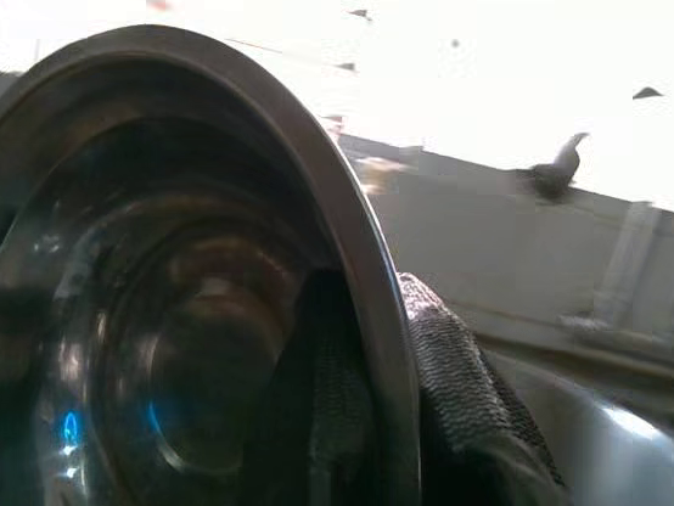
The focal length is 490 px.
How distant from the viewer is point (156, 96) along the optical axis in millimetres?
102

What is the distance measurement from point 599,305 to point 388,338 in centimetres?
64.9

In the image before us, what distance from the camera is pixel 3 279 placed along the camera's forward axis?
0.431ft

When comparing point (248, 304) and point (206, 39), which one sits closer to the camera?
point (206, 39)

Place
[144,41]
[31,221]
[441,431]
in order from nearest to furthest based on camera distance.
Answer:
1. [441,431]
2. [144,41]
3. [31,221]

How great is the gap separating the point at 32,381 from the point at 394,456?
12.2 centimetres

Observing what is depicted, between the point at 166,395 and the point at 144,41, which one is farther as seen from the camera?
the point at 166,395

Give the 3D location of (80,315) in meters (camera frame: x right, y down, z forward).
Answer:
(-0.075, 0.018, 0.141)

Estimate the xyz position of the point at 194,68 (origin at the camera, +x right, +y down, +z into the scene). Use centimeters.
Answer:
(-2.3, -2.9, 7.7)

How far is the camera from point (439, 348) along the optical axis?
66 mm

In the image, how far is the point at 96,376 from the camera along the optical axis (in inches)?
5.57

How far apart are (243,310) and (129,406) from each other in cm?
4.7

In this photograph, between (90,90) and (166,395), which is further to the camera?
(166,395)

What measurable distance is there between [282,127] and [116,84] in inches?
2.02

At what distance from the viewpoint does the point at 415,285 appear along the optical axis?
3.06 inches

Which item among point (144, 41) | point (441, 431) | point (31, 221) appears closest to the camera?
point (441, 431)

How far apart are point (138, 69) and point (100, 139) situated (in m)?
0.04

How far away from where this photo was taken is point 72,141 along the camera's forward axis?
11.9cm

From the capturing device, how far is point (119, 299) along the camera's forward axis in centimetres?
14.2

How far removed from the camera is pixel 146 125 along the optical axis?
11.4cm

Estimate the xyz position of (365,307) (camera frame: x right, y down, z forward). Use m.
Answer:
(0.004, 0.007, 0.065)

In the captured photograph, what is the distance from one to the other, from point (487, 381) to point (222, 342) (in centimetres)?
8.7

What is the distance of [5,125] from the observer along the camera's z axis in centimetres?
10.9
